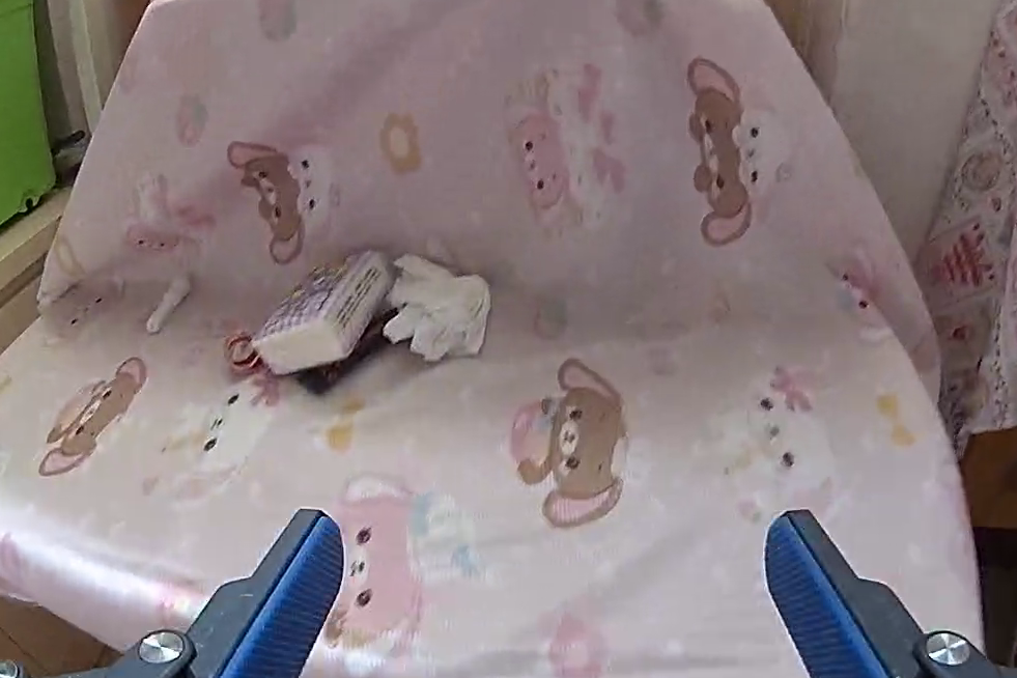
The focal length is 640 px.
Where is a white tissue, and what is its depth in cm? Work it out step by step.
Location: (443, 309)
Edges: (389, 302), (486, 320)
Size in the image = sqrt((486 - 389)^2 + (320 - 302)^2) = 99 px
Real size: about 5.3 cm
Distance = focal length * real size / size in the image = 640 * 5.3 / 99 = 34.3 cm
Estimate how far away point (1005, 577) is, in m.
0.626
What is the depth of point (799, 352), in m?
0.323
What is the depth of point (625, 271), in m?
0.339
